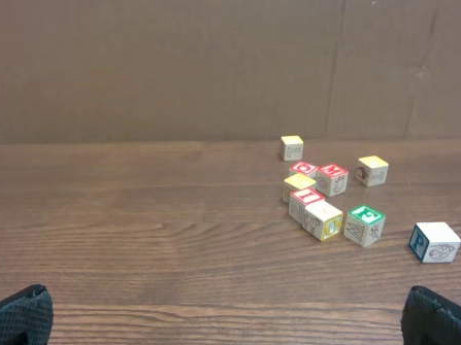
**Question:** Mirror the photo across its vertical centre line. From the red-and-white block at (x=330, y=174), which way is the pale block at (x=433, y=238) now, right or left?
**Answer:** Left

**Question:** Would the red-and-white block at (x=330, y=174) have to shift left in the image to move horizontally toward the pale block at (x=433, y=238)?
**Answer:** No

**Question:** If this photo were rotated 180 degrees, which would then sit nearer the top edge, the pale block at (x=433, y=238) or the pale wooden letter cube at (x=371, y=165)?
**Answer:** The pale block

